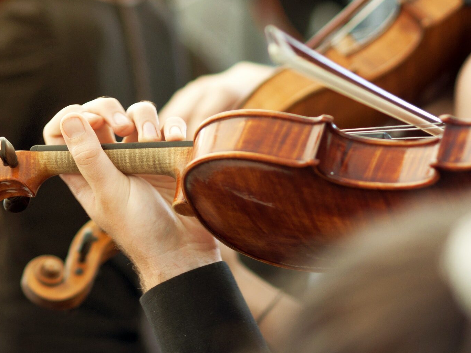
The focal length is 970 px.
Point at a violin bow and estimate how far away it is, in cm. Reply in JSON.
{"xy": [345, 80], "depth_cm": 78.8}
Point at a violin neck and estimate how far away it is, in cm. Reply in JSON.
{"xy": [122, 157], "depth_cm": 79.8}
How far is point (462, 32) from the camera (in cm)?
104.3
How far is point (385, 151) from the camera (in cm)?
72.7
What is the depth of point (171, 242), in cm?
84.1
